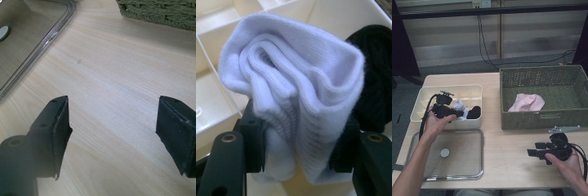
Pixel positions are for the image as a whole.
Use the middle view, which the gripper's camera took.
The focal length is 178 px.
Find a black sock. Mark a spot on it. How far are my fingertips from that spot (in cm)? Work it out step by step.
Where the fingertips would meet: at (290, 109), depth ≈ 11.4 cm
Black sock: at (384, 82), depth ≈ 10.9 cm
Ahead = object depth − fingertip depth = 10.9 − 11.4 = -0.5 cm
Right of the fingertips ≈ 5.8 cm
Down from the fingertips ≈ -1.7 cm
Straight-line distance = √(ahead² + right² + down²) = √((-0.5)² + 5.8² + (-1.7)²) = 6.1 cm
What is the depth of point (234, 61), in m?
0.085
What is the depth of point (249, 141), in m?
0.074
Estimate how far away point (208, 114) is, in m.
0.155
